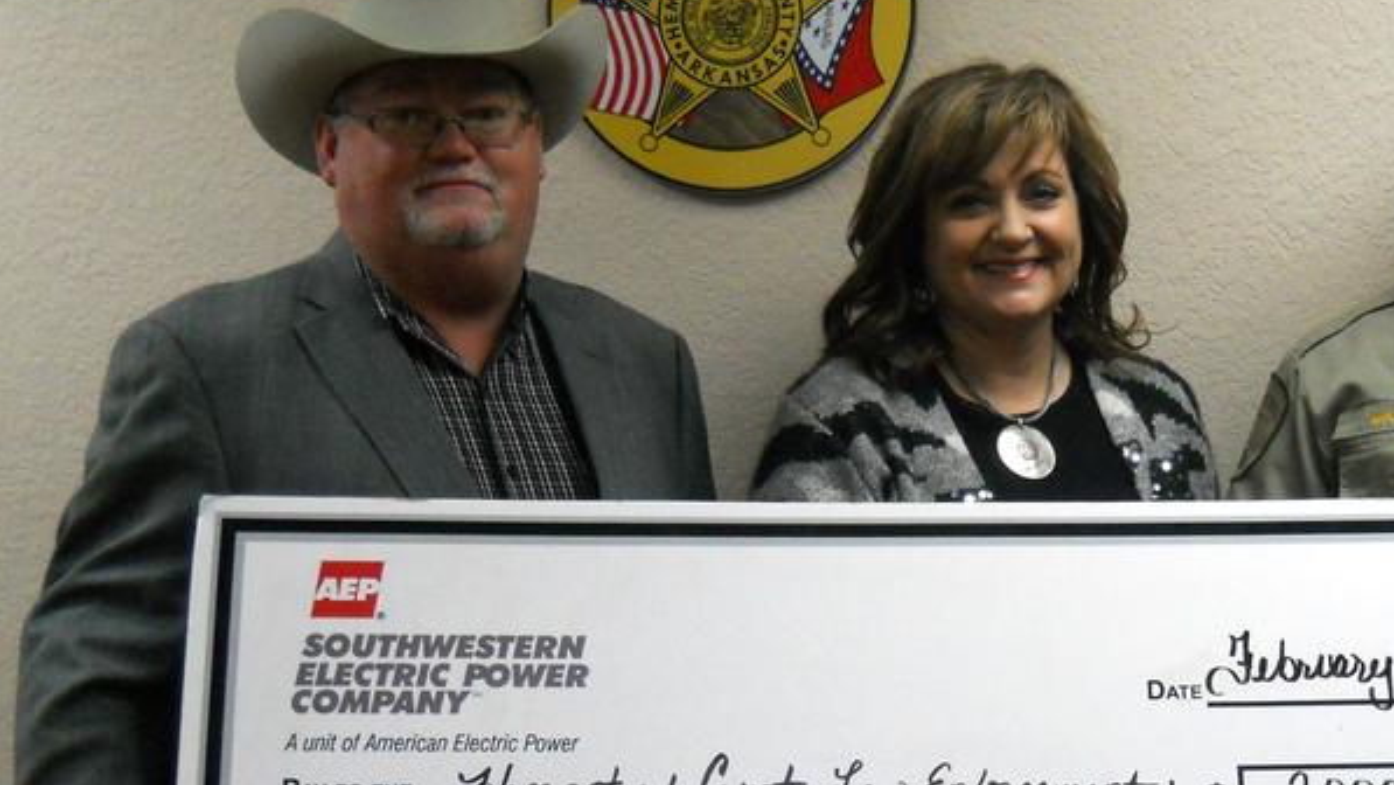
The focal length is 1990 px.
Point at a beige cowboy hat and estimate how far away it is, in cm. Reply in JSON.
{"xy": [400, 29], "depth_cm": 171.0}
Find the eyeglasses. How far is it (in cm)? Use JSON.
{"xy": [435, 122], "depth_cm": 168.2}
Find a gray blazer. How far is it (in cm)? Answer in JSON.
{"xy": [255, 433], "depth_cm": 160.5}
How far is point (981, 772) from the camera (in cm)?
156.9
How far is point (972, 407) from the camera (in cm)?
183.1
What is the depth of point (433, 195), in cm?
166.0
